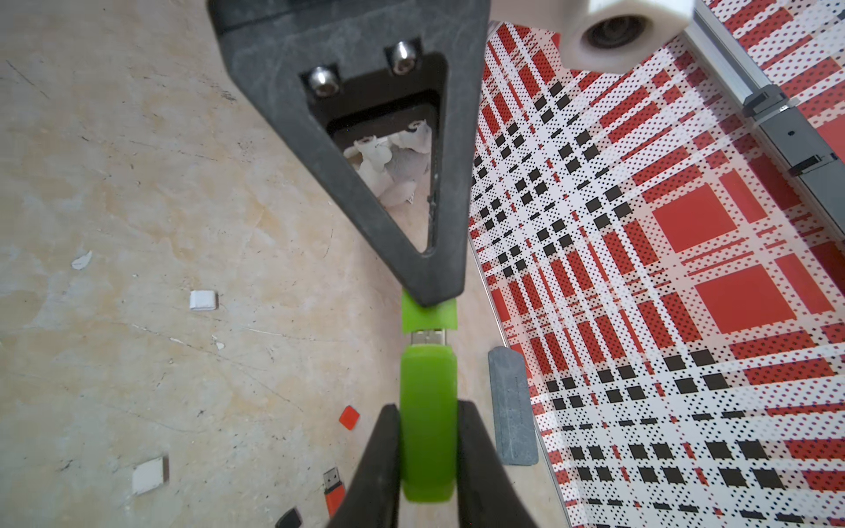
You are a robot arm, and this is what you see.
- Grasp planning: width of the green usb drive at <429, 379>?
- 17 mm
- If you measured straight from the green cover at <430, 316> to the green usb drive at <429, 379> with a ruler, what would you get?
- 18 mm
- Report the depth value at the green usb drive at <429, 379>.
- 91 mm
